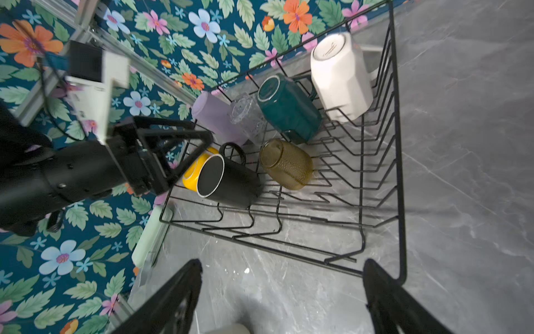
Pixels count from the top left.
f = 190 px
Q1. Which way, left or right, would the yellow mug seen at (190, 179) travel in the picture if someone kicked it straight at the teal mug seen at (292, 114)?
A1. right

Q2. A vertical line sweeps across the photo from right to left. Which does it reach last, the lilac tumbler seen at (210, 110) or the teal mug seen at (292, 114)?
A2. the lilac tumbler

